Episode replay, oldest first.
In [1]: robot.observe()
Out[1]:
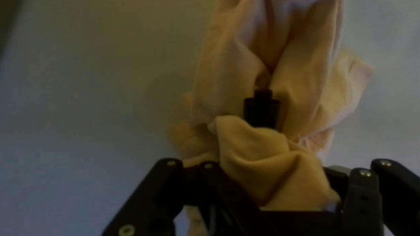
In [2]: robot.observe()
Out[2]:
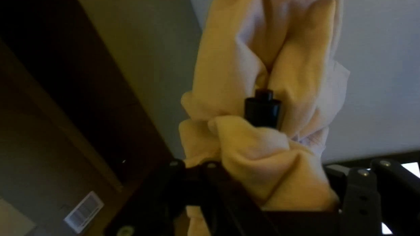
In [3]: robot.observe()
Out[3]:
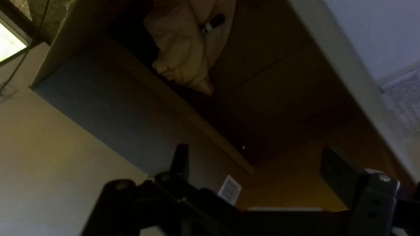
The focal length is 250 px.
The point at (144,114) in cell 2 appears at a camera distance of 603 mm.
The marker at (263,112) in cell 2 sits 137 mm from the camera.
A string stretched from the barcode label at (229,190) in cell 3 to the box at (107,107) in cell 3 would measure 340 mm.
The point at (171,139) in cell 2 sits 639 mm from the camera.
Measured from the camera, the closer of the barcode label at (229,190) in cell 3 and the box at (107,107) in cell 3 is the box.
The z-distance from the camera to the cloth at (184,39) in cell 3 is 481 mm.
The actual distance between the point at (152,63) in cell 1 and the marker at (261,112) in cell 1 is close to 122 mm.
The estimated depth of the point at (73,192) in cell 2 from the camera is 544 mm.
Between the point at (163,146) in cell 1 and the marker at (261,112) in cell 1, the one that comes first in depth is the marker at (261,112) in cell 1.
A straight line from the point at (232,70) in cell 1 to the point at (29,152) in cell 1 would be 220 mm long.
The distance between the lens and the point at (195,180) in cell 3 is 545 mm.
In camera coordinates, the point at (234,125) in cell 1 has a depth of 135 mm.
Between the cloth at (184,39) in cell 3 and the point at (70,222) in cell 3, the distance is 1088 mm.
